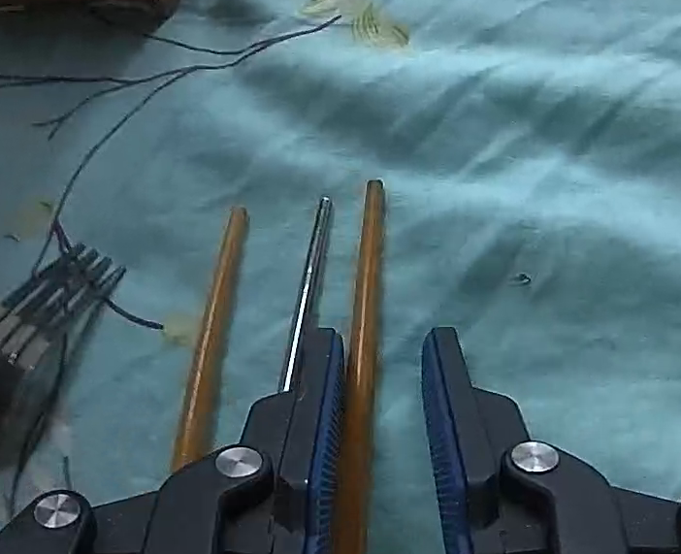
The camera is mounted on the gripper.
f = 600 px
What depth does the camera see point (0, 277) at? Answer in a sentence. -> Its depth is about 14.2 centimetres.
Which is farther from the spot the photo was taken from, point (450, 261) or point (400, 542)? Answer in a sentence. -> Point (450, 261) sits farther back.
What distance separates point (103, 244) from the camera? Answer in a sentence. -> It's about 14.2 centimetres away.
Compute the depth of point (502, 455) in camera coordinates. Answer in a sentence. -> Its depth is about 8.5 centimetres.
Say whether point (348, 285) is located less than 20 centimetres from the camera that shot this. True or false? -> True.
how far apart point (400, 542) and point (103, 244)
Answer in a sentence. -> They're about 9.8 centimetres apart.
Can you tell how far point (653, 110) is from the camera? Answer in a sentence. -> I'd estimate 13.2 centimetres.
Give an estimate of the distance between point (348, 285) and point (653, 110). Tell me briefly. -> roughly 8.9 centimetres
